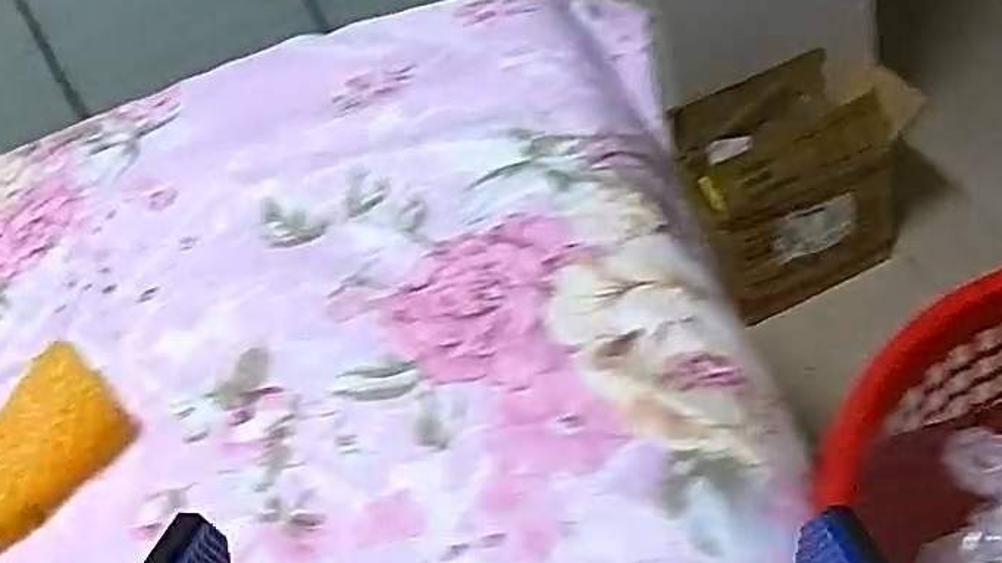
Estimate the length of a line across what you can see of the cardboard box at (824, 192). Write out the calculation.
Actual size: about 30.0 cm
Opposite edges: (772, 67), (858, 270)
Size in pixels = sqrt((858 - 772)^2 + (270 - 67)^2) = 220 px
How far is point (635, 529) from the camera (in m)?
0.23
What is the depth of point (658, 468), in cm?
24.1
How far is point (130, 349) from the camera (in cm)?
35.4
